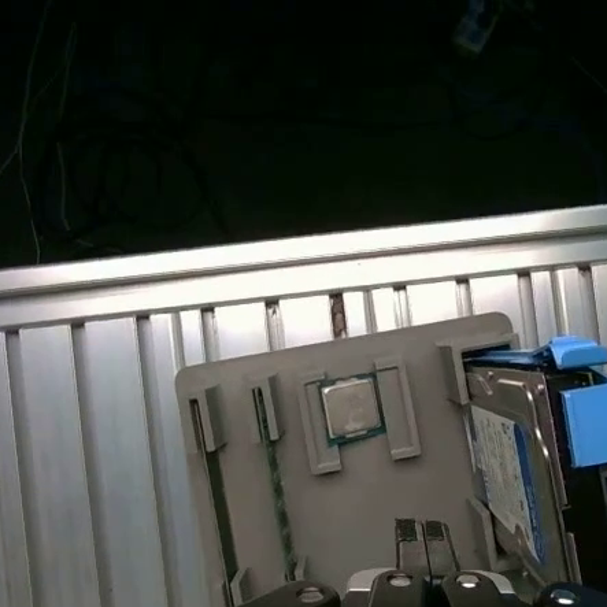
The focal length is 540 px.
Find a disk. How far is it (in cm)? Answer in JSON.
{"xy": [510, 459], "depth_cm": 23.8}
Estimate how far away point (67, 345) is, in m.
0.33
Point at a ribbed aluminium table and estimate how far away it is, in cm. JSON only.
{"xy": [69, 451], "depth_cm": 32.8}
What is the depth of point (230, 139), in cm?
113.5
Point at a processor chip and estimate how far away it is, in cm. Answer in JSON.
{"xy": [347, 407], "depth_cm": 32.0}
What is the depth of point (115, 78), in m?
1.13
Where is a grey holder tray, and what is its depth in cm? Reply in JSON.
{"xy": [355, 507], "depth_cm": 32.7}
